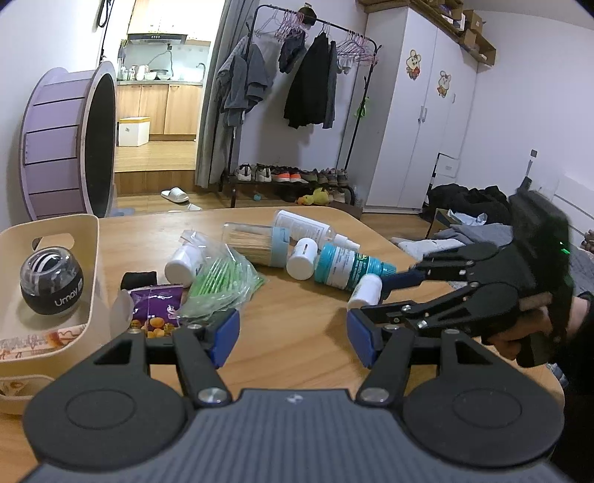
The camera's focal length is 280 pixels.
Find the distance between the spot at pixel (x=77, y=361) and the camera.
113 mm
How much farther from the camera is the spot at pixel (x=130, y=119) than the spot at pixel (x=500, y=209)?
1222 mm
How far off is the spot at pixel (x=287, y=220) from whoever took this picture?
411 mm
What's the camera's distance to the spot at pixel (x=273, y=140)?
2058 mm
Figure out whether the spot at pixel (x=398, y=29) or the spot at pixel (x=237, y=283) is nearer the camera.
the spot at pixel (x=237, y=283)
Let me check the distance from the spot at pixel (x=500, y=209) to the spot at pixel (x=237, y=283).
1480 mm
